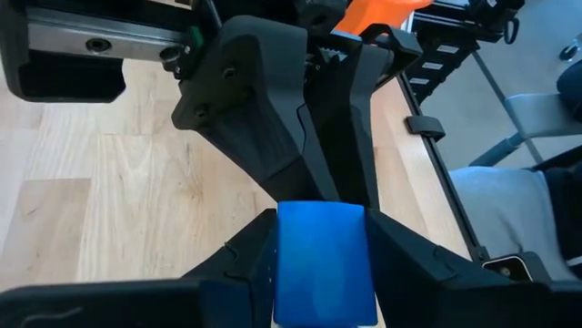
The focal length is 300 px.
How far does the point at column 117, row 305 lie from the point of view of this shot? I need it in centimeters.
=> Approximately 4 cm.
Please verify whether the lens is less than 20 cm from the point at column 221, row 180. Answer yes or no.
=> No
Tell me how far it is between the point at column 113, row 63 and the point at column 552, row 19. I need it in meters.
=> My estimate is 3.93 m.
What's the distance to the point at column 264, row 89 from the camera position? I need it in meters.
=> I'd say 0.10 m.
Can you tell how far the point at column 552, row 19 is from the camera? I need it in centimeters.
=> Close to 278 cm.
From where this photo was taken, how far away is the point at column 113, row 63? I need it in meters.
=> It's about 0.10 m away.
